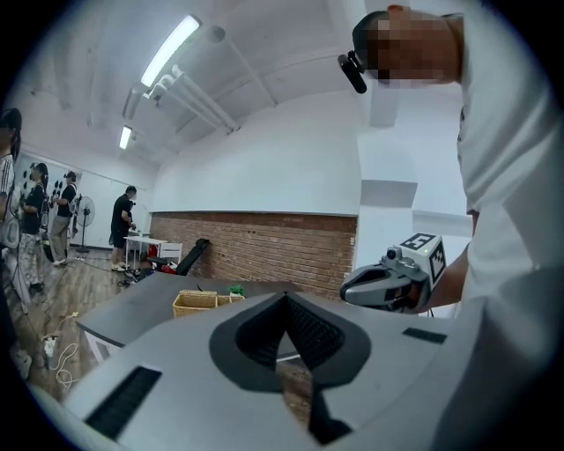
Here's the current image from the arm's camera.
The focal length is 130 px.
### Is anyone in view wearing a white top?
Yes, the person on the right

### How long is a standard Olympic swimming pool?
50 metres

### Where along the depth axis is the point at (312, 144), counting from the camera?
126.1 cm

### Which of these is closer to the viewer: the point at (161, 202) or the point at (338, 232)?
the point at (338, 232)

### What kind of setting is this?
A large indoor room

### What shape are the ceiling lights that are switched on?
Long and narrow

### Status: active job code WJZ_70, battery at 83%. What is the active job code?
The active job code is WJZ_70.

